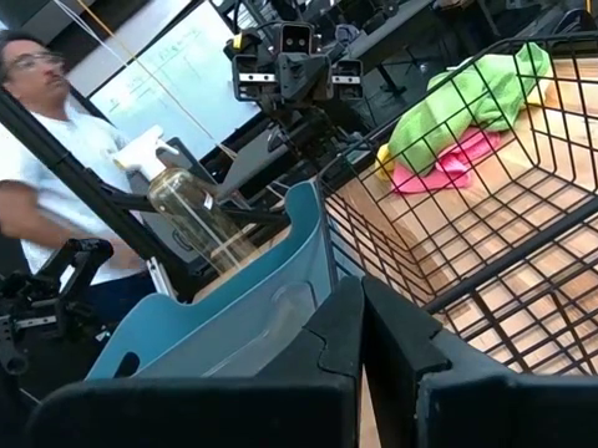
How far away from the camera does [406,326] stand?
2.90 inches

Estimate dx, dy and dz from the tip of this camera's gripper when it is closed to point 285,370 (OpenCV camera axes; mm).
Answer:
(-19, 3, -48)

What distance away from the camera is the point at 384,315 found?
80mm

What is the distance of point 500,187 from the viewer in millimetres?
408

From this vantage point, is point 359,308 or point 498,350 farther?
point 498,350

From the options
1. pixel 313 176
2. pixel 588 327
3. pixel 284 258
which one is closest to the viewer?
pixel 588 327

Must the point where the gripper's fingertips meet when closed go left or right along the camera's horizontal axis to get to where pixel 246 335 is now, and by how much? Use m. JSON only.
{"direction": "left", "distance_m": 0.056}

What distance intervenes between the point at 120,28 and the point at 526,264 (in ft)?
11.95

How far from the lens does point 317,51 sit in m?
0.58

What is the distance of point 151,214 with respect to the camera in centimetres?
75.3

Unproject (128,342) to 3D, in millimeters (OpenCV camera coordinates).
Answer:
(-188, 132, 456)

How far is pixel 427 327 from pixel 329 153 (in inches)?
26.79

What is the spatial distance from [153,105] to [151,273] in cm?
283.1

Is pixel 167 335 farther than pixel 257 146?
No

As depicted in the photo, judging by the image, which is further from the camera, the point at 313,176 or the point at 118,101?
the point at 118,101

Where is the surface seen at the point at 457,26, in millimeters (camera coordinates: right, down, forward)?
(968, -1203, 2389)

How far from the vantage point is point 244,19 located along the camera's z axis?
10.491ft

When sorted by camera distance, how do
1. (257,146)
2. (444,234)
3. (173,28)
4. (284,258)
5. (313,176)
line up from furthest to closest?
(173,28) → (257,146) → (313,176) → (284,258) → (444,234)

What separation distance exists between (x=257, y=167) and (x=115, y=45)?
109.07 inches

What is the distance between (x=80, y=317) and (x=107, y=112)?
282.8 centimetres

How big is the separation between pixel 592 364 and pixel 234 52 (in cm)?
55.3

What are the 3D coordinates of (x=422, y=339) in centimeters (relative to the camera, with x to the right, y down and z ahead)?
(2.2, 2.0, 6.8)

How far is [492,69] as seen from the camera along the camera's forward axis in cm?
52.1

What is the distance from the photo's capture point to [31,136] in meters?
0.67

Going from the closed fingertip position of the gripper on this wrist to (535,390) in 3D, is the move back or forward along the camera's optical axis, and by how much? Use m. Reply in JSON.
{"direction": "back", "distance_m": 0.075}

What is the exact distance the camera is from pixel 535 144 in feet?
1.32

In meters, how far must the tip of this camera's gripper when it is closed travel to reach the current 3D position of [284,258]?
0.38
